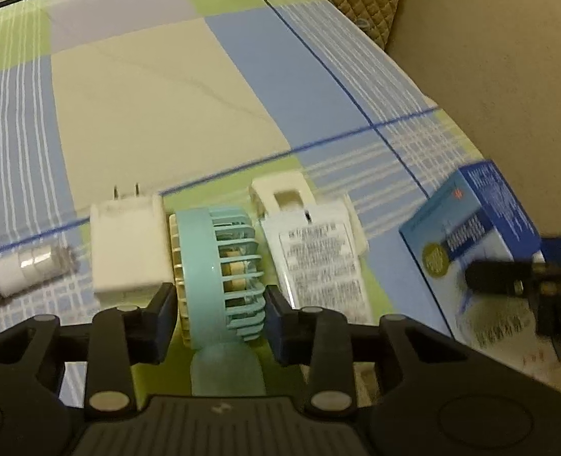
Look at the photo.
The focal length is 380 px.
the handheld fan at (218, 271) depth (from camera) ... 13 centimeters.
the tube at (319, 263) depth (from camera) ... 18 centimeters.
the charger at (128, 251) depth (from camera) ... 18 centimeters.
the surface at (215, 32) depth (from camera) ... 31 centimeters.
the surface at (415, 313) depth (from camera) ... 22 centimeters.
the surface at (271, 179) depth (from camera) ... 21 centimeters.
